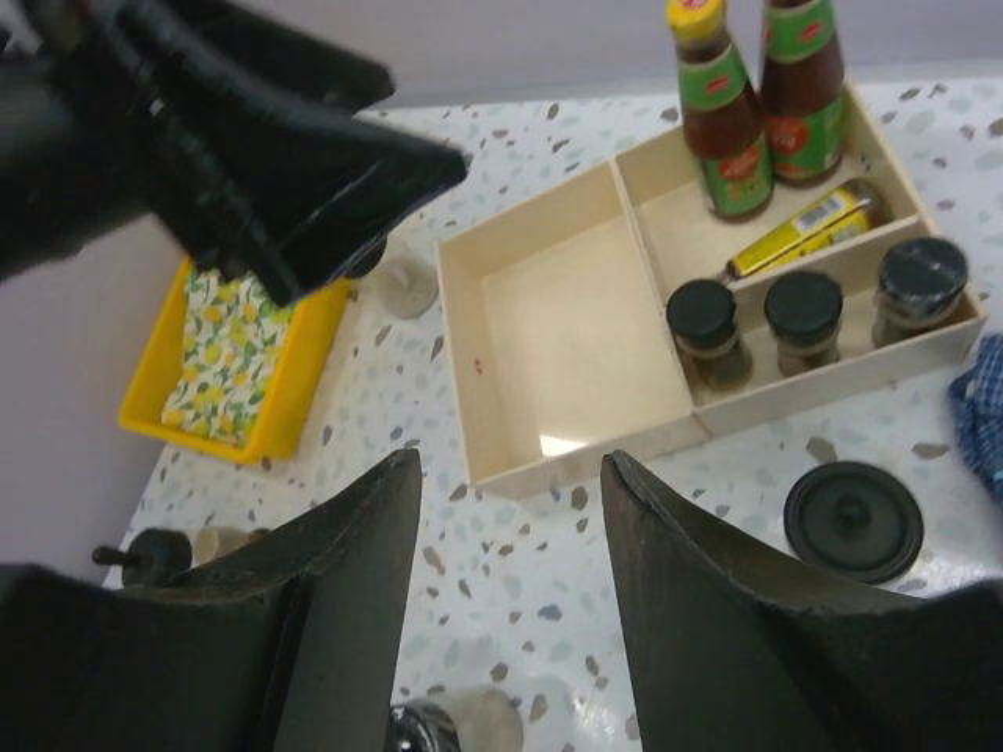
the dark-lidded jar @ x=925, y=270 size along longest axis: 54 mm
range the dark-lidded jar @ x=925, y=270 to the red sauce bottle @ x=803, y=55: 153 mm
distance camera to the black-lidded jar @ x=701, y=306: 372 mm
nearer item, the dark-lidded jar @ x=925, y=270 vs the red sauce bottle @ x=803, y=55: the dark-lidded jar
